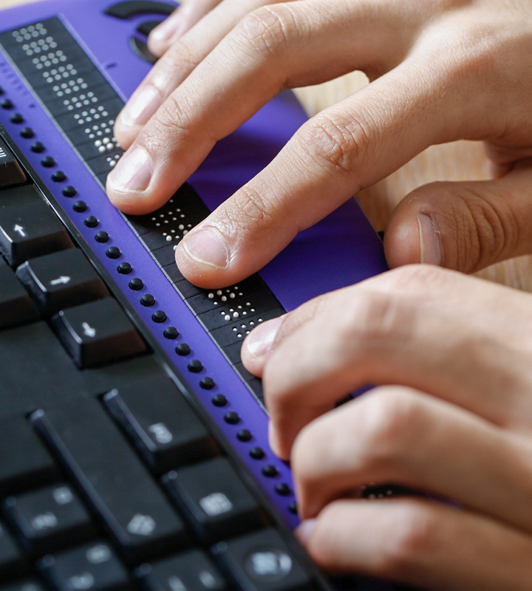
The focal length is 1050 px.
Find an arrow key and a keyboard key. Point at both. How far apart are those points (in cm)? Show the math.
Arrow key: at (97, 333), depth ≈ 27.1 cm
Keyboard key: at (111, 478), depth ≈ 24.7 cm
Difference across the image ≈ 3.4 cm
Depth difference = 27.1 − 24.7 = 2.4 cm
Distance = √(difference across the image² + depth difference²) = √(3.4² + 2.4²) = 4.2 cm
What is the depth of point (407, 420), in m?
0.24
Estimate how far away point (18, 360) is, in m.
0.27
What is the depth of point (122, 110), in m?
0.37
